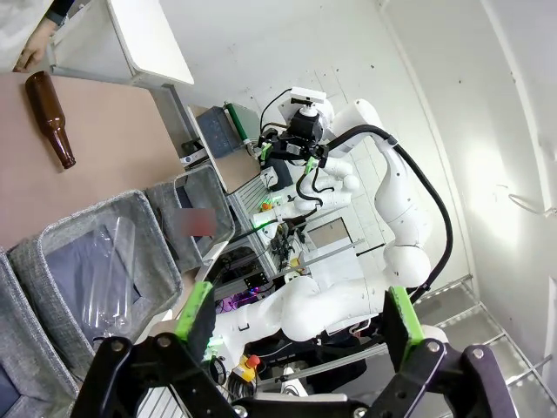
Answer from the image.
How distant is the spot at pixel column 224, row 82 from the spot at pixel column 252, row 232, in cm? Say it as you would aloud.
One hundred seventy-two centimetres
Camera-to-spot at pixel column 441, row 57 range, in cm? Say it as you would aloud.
Two hundred twenty-eight centimetres
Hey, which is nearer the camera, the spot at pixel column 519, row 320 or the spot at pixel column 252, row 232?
The spot at pixel column 252, row 232
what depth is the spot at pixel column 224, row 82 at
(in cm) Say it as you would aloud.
Two hundred eighty-four centimetres
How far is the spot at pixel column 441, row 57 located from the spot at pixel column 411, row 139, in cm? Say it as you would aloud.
Ninety-one centimetres
